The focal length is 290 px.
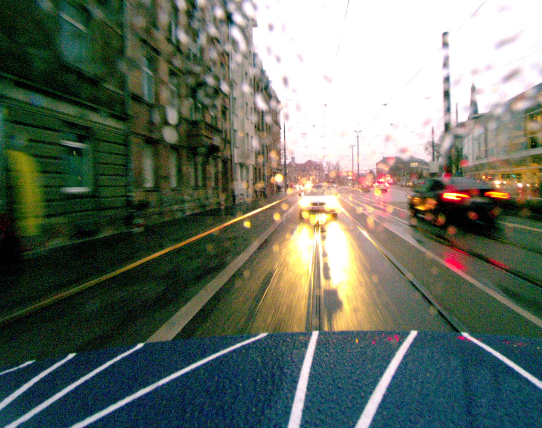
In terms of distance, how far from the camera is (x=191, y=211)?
1609cm

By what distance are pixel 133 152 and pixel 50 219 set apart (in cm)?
400

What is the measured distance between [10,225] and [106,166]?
328 cm

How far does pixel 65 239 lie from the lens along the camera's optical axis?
8.77 m

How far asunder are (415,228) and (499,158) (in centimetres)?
1696

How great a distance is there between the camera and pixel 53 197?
8.41 metres

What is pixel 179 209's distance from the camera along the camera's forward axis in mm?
14981

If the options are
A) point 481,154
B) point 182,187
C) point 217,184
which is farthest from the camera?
point 481,154

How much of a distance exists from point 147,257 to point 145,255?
172mm

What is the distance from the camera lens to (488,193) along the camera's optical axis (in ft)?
22.6

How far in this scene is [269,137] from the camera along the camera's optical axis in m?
40.0

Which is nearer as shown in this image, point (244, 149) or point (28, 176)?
point (28, 176)

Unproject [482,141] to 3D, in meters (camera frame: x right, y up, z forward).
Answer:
(23.08, 7.79, 27.88)

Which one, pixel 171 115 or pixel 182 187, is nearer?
pixel 171 115

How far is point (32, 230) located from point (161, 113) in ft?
24.6

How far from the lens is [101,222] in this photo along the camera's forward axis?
33.2 ft

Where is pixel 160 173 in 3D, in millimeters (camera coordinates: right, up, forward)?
(-4589, 1796, 13391)

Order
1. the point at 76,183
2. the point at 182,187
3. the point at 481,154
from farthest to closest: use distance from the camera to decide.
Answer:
the point at 481,154 → the point at 182,187 → the point at 76,183

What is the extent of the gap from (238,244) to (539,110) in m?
21.0

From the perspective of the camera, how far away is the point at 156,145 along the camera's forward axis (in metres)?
13.1

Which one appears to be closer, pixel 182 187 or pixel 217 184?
pixel 182 187

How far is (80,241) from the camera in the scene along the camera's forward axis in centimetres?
942

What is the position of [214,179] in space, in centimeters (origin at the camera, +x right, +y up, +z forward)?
(-358, 239, 2040)
